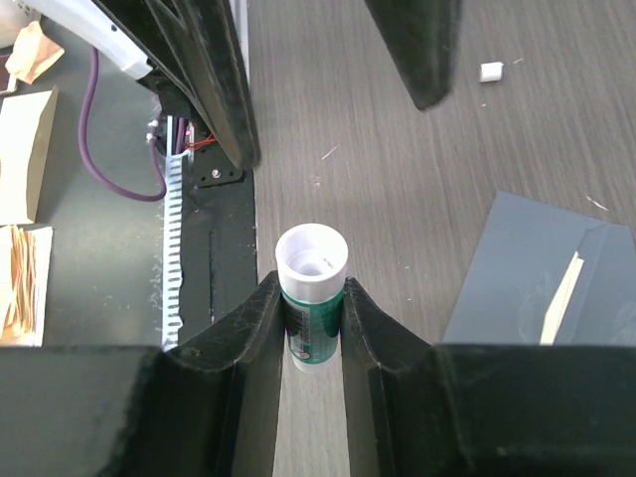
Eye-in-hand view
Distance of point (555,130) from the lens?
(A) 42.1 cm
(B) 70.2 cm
A
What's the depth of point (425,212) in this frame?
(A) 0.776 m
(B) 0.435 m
B
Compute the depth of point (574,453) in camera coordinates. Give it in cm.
2.9 cm
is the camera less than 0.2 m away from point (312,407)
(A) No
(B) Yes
A
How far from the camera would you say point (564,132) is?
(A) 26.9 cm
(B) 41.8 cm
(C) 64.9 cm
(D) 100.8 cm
B
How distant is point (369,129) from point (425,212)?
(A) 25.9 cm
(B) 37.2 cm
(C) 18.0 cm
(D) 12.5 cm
D
